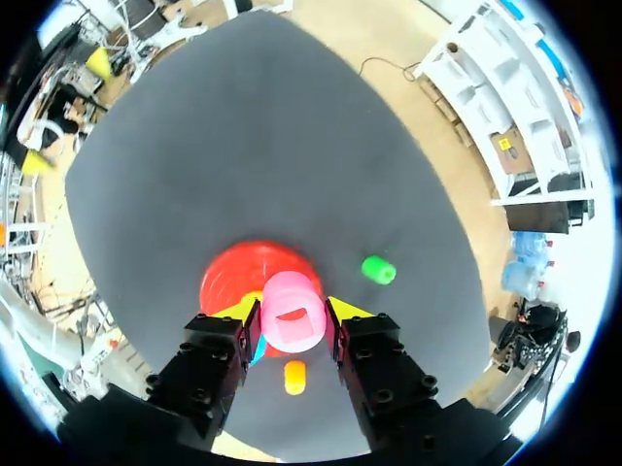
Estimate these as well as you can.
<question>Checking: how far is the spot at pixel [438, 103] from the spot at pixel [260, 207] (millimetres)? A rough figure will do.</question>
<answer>1431 mm</answer>
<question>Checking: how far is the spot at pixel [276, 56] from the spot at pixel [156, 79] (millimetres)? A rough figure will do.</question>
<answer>246 mm</answer>
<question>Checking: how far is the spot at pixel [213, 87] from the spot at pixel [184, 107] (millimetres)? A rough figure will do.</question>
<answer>58 mm</answer>
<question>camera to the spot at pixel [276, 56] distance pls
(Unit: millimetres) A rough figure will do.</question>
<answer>261 mm</answer>
